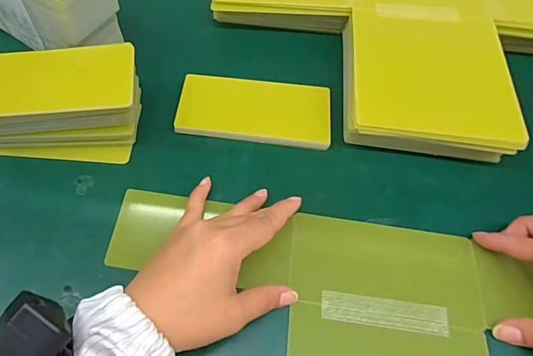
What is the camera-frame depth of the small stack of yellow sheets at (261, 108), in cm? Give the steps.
Edge pixels: (178, 104), (331, 120)
Real size across the line of sight ~ 14.9 cm
Size in the image = sqrt((331 - 178)**2 + (120 - 104)**2) = 154 px
Focal length ~ 420 px
Depth = focal length * real size / size in the image = 420 * 14.9 / 154 = 40.6 cm
